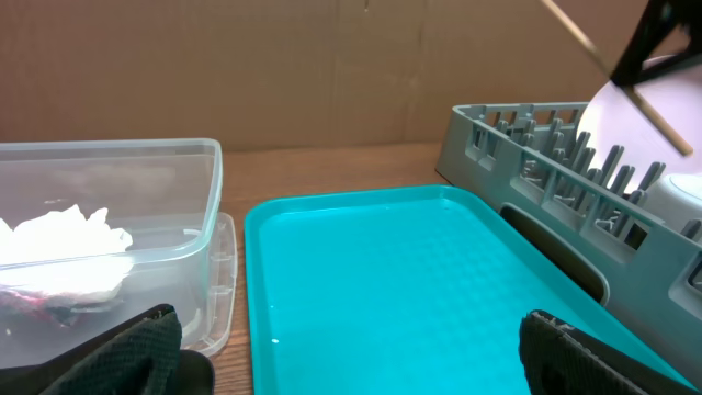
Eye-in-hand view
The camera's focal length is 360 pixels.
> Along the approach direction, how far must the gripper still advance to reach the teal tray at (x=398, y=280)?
8.2 inches
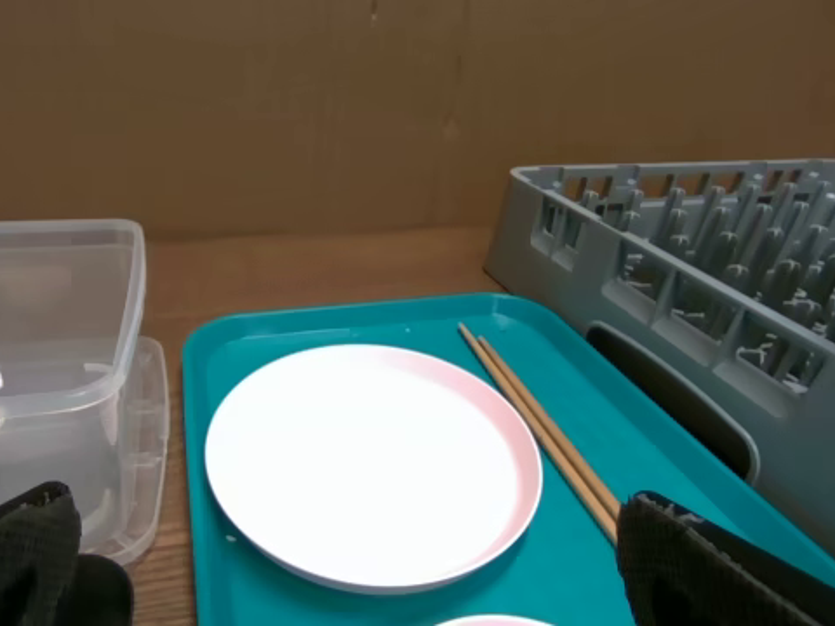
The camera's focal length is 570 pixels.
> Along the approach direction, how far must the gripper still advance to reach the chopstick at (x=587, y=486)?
7.0 inches
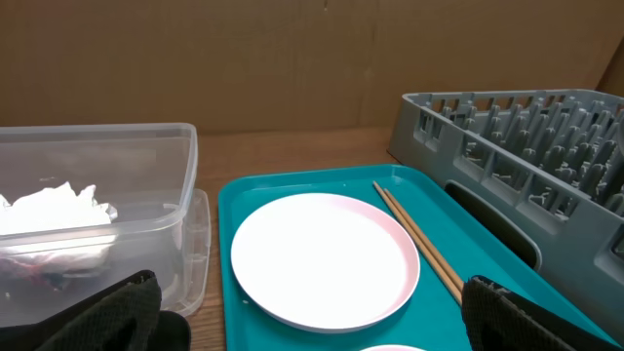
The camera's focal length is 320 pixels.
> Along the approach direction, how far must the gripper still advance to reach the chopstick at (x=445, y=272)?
6.9 inches
